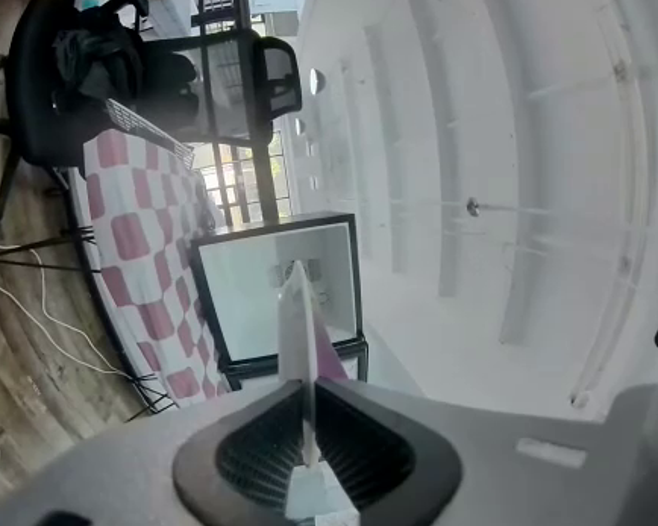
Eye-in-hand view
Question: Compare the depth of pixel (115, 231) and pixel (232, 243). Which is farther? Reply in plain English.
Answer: In terms of distance to the camera, between pixel (115, 231) and pixel (232, 243) the larger belongs to pixel (232, 243).

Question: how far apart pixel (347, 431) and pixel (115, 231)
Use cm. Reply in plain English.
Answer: Measured in 3D, the distance from pixel (347, 431) to pixel (115, 231) is 50.2 centimetres.

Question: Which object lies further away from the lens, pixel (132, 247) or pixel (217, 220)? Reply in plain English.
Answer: Between pixel (217, 220) and pixel (132, 247), the one that lies farther from the camera is pixel (217, 220).

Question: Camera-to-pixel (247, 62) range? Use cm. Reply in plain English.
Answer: In this image, the depth of pixel (247, 62) is roughly 75.1 centimetres.

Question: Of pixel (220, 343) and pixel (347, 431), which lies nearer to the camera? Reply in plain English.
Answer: From the camera's viewpoint, the closer of pixel (220, 343) and pixel (347, 431) is pixel (347, 431).

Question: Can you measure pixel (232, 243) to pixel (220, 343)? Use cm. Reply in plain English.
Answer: A string stretched from pixel (232, 243) to pixel (220, 343) would measure 33.7 centimetres.

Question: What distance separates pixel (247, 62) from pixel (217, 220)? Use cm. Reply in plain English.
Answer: The real-world distance between pixel (247, 62) and pixel (217, 220) is approximately 69.5 centimetres.

